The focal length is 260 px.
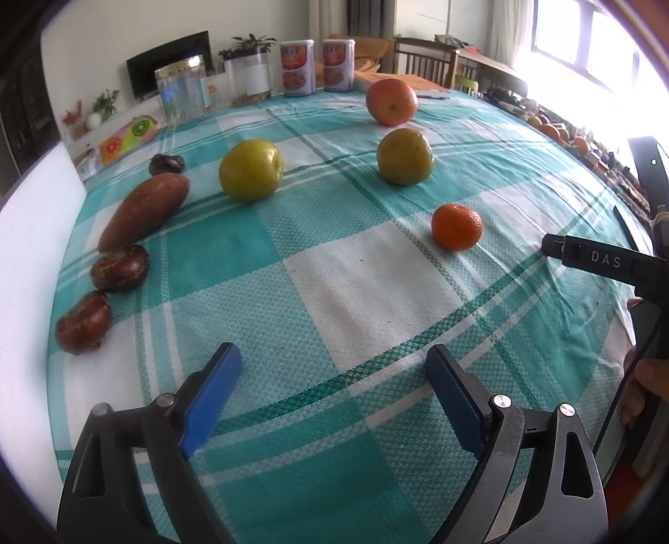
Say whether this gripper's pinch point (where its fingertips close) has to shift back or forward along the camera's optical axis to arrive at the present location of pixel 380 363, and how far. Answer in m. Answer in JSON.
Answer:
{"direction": "back", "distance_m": 0.019}

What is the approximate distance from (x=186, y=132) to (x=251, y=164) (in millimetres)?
282

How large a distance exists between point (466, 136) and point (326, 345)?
0.350m

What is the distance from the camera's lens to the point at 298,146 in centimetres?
24.6

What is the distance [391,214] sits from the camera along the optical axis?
0.573 feet

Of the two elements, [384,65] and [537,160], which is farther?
[384,65]

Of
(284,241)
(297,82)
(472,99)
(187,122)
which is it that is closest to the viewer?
(284,241)

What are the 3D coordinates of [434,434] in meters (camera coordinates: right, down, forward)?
(0.044, 0.067, 0.089)

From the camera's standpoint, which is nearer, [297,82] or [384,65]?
[297,82]

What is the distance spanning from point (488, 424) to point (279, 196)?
18.8 centimetres

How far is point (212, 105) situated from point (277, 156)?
340 mm

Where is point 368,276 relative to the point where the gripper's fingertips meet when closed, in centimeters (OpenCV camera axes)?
(2.1, -3.5, 1.1)

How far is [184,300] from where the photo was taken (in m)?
0.132

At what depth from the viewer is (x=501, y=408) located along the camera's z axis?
6.1cm

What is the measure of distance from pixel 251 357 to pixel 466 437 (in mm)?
97

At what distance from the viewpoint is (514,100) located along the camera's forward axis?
610mm

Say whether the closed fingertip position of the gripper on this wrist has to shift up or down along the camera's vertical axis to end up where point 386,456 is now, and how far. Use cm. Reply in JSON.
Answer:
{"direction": "down", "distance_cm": 3.8}

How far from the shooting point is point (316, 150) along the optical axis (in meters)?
0.237

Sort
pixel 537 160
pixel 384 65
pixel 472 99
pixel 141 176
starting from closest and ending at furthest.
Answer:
1. pixel 141 176
2. pixel 537 160
3. pixel 472 99
4. pixel 384 65

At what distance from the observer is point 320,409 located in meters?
0.100

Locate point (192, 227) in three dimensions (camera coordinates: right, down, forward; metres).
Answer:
(-0.103, -0.037, 0.170)

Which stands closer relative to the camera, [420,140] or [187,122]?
[420,140]

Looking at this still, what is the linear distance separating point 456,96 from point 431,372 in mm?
715

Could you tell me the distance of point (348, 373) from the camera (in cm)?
10.9

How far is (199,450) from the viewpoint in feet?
0.279

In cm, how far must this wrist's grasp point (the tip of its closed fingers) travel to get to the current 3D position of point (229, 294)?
6.2

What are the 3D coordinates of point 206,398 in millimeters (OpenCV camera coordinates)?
(-43, 42, 75)
